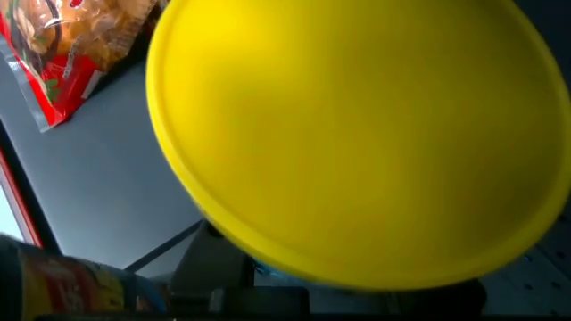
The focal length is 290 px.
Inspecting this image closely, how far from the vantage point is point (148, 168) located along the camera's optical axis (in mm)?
272

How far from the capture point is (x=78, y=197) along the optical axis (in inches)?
9.93

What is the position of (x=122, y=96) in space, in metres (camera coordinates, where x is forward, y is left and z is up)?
(0.305, 0.167, 0.068)

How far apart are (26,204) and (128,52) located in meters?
0.168

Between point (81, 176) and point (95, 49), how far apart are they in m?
0.121

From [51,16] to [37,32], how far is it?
0.061 feet

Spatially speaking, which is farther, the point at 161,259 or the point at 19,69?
the point at 19,69

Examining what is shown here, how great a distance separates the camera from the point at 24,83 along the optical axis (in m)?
0.297

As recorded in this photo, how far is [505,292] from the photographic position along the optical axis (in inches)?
10.10

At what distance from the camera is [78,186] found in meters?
0.256

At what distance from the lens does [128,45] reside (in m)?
0.292

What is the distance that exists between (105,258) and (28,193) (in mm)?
91

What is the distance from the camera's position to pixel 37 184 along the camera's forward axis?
0.253 meters

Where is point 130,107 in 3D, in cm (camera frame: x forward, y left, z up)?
(30.1, 15.6, 5.6)

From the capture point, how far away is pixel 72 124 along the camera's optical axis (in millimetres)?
283

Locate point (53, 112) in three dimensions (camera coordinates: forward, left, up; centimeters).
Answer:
(27.9, 21.9, 4.7)

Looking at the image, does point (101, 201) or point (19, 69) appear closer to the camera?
point (101, 201)

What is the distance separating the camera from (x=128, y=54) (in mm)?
303

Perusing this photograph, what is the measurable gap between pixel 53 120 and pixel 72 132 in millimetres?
20

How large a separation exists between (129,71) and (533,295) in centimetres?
44.2
